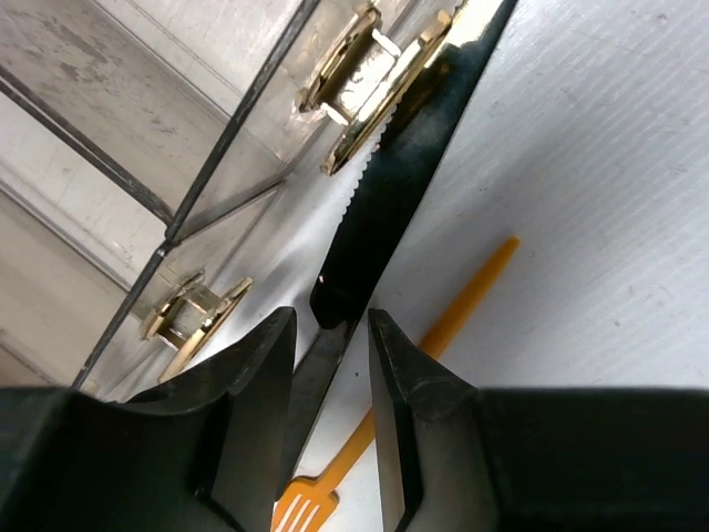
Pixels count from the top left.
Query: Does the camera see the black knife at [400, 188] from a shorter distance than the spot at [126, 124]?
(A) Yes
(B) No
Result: B
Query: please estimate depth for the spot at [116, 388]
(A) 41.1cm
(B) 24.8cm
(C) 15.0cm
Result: C
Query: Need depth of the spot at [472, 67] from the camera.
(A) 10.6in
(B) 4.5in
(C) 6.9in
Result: B
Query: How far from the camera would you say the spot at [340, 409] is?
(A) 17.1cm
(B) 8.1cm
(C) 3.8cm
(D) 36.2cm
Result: A
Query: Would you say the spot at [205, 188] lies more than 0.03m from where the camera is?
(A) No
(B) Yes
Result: B
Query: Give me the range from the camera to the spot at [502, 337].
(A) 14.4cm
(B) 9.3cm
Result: A
